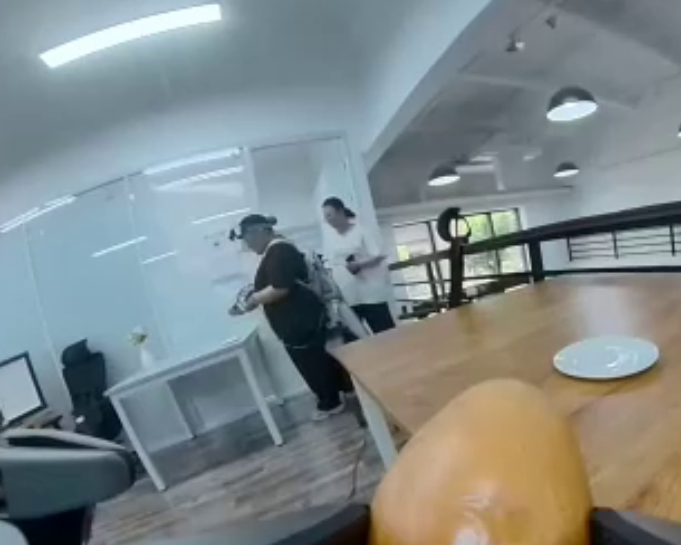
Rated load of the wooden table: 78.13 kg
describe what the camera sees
A rounded orange-yellow object is close to the camera beside a wooden table with a plate, and two people stand in the office behind, near a smaller table with a vase.
Relative to the point at 215,233, how far back does the point at 391,193 sit in meters? Leave out the unit.
2.52
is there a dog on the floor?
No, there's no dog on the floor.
Is the plate at 606,360 farther from the camera than the point at 228,251, or is it the other way around?
point at 228,251
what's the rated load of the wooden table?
The wooden table is rated for 78.13 kg.
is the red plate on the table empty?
The plate on the table is empty, but it's white, not red.
